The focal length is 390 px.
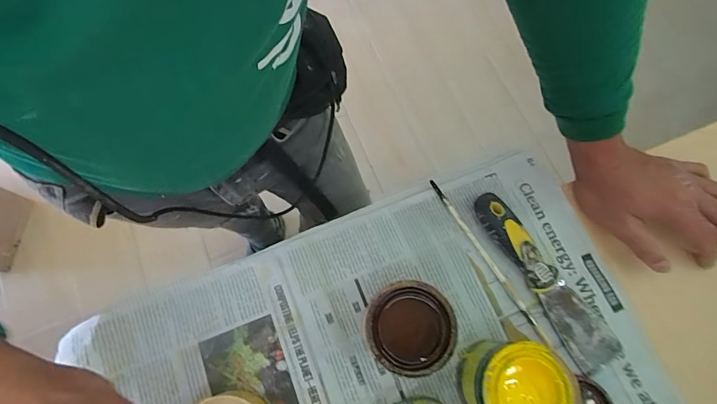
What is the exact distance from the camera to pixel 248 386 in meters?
0.354

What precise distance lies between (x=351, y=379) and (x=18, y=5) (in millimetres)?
342

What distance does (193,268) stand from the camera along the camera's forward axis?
1.197 metres

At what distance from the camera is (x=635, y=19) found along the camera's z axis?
0.942ft

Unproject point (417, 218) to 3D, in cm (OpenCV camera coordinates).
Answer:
(6.3, 1.8, 40.9)

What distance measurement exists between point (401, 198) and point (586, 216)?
0.194 metres

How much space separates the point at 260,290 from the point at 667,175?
0.399 metres

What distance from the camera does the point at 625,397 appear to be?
13.77 inches

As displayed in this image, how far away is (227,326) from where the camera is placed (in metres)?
0.368

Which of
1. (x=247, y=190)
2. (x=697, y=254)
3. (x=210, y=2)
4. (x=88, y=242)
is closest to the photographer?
(x=210, y=2)

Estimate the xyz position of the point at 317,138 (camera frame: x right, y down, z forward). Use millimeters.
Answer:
(-60, -92, 559)

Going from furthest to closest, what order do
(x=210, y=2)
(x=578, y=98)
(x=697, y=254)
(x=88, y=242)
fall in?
(x=88, y=242) → (x=697, y=254) → (x=578, y=98) → (x=210, y=2)

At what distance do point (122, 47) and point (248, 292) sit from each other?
243 millimetres

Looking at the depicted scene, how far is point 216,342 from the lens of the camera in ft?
1.192

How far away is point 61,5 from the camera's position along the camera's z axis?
0.180 meters

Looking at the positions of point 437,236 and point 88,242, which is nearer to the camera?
point 437,236

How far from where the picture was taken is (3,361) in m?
0.219

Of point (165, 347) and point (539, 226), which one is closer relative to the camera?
point (165, 347)

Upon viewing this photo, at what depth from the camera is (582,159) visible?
40.0 centimetres

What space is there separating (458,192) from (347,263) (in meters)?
0.143

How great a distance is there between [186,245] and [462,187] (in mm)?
1031

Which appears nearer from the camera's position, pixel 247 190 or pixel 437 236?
pixel 437 236

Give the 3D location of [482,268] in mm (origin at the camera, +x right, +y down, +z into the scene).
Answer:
(125, 67, 390)
